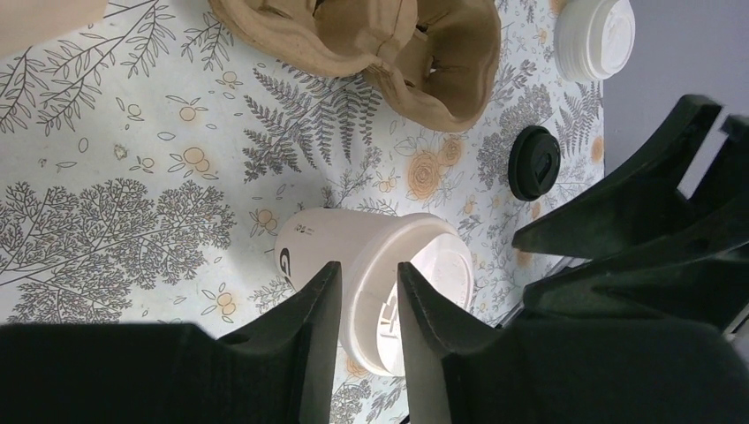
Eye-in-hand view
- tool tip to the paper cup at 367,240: 3.6 centimeters
